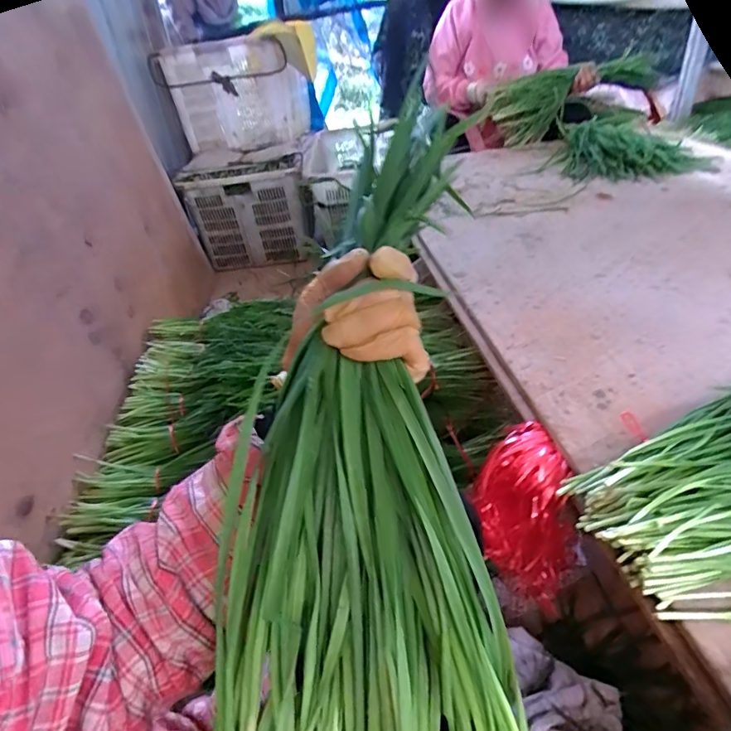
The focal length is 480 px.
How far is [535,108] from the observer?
1.463 metres

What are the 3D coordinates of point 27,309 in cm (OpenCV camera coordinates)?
(-54.9, -9.1, 77.2)

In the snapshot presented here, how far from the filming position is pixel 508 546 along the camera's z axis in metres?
0.549

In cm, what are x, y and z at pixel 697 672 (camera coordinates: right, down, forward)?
(25.8, 23.8, 36.9)

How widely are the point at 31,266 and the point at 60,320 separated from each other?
0.339 feet

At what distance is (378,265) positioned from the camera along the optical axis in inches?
10.77

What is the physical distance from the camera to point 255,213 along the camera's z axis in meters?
1.678

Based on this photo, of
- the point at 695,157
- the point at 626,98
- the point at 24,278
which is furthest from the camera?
the point at 626,98

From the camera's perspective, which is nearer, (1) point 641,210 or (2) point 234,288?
(1) point 641,210

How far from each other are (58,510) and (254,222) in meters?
1.253

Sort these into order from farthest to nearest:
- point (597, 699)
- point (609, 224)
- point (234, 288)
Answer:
1. point (234, 288)
2. point (609, 224)
3. point (597, 699)

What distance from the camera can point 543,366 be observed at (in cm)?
63.9

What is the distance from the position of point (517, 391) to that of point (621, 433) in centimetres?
13.5

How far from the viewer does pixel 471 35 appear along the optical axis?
5.282 ft

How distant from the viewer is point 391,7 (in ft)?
6.387

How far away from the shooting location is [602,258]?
2.781ft

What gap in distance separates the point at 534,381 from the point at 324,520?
1.450 ft

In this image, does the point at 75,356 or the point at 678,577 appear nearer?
the point at 678,577

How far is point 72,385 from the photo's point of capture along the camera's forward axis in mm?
826

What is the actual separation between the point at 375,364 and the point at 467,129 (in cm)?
154.4

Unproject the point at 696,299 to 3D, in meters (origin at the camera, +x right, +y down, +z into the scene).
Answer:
(0.502, -0.100, 0.720)

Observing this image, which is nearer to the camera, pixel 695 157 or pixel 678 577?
pixel 678 577

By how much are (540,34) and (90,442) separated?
174.8cm
